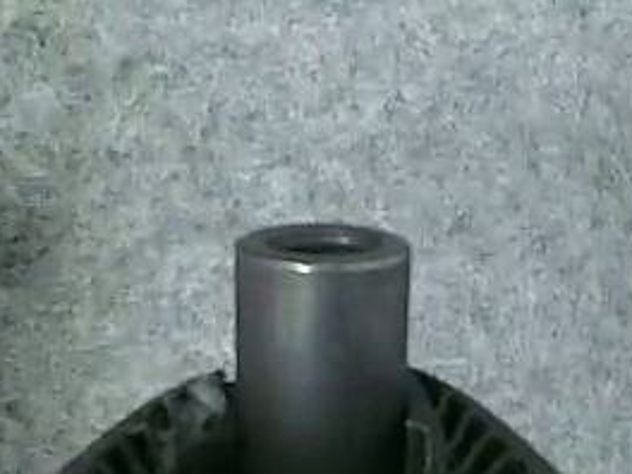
### What's the camera's distance to pixel 156,77?
It's about 311 millimeters away.

### What's the camera's distance to the dark sleeve at 321,341?
121 millimeters from the camera.

### Please tell me the depth of pixel 477,276 as seen from the camera.
Somewhere near 297 millimeters.

### Less than 120 millimeters from the camera: is that where pixel 20,168 is? Yes or no?
no

### depth of pixel 156,111
Around 309 millimeters.

### From where this photo was taken, how far away is pixel 266,130?
I'd estimate 308 millimeters.

### From where this photo was taken, how far away is pixel 499,448?
It's roughly 118 millimeters from the lens.

